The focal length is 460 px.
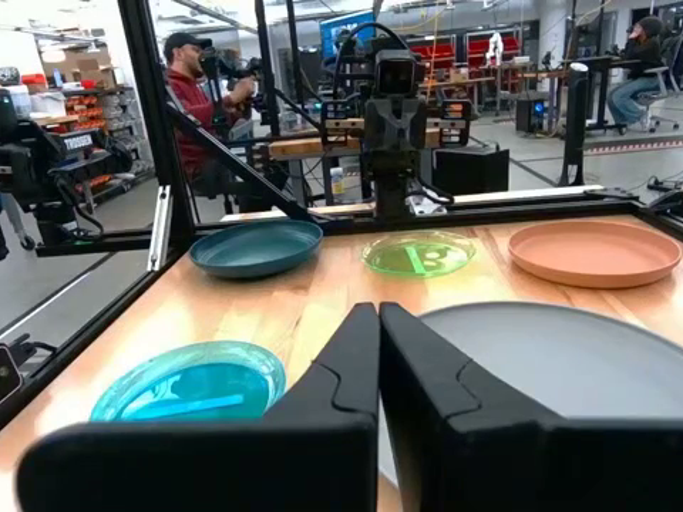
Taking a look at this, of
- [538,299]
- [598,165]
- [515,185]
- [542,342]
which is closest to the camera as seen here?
[542,342]

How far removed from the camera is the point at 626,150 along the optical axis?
438.8cm

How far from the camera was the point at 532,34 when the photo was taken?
482.5 centimetres

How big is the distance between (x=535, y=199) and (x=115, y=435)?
2.709ft

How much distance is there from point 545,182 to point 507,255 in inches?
133.56

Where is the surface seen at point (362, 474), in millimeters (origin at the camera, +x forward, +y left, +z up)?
(35, -2, -17)

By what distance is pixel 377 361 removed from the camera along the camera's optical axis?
0.075m

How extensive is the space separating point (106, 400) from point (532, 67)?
18.055 feet

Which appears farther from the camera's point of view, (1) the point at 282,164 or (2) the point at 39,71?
(2) the point at 39,71

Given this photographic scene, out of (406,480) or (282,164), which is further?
(282,164)

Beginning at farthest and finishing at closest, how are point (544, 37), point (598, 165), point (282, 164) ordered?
point (544, 37) > point (598, 165) > point (282, 164)

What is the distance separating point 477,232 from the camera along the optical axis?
2.326 feet

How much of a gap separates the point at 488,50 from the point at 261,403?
5.373m

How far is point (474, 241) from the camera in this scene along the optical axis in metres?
0.677

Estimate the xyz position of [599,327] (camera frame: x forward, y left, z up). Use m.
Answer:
(0.411, -0.227, -0.063)

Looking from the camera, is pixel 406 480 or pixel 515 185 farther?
pixel 515 185

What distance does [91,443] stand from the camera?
0.034 meters

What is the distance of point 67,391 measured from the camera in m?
0.414

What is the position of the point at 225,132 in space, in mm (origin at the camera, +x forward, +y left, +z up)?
(2094, 531, 563)

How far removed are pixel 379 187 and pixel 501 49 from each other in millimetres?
4863

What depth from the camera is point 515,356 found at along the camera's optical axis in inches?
15.47

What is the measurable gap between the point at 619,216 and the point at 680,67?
4.958 metres

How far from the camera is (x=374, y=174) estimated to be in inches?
29.12
